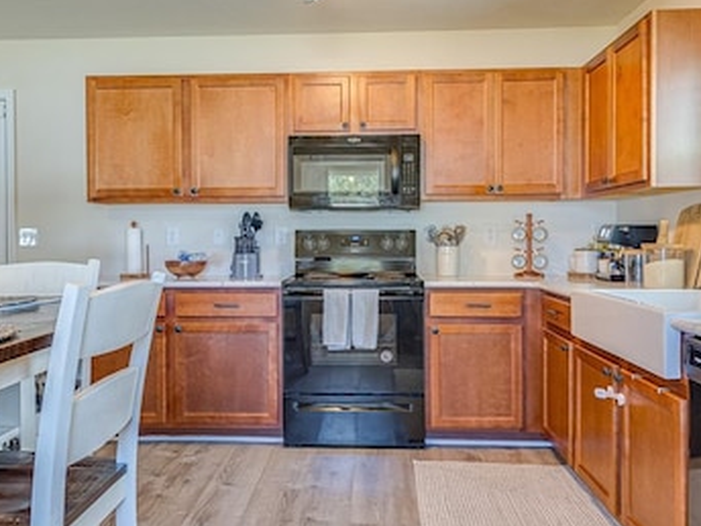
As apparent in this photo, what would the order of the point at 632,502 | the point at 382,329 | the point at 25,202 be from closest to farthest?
1. the point at 632,502
2. the point at 382,329
3. the point at 25,202

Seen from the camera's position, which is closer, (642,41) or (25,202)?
(642,41)

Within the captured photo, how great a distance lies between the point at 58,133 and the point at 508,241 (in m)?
2.96

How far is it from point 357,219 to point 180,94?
1304mm

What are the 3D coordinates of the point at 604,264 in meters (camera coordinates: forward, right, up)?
(3.36, 1.32, 0.00)

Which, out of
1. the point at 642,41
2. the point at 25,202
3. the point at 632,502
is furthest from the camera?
the point at 25,202

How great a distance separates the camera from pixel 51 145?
3927mm

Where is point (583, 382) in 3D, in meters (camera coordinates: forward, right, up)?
(2.70, 0.97, -0.50)

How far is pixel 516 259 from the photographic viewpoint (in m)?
3.91

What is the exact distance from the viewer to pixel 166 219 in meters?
3.93

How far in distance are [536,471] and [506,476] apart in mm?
166

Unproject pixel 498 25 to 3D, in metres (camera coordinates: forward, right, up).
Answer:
(3.77, 0.88, 1.43)

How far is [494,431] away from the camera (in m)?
3.37

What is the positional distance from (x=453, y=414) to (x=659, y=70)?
1.89 metres

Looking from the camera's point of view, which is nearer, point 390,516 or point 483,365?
point 390,516

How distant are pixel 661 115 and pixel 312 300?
1.82 meters

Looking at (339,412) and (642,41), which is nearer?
(642,41)

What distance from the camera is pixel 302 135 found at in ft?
11.7

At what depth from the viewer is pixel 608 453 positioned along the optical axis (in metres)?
2.44

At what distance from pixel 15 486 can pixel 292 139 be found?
2.64 metres

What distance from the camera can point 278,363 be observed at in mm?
3364

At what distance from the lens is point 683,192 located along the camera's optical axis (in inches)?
120

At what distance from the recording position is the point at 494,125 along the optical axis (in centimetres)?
363
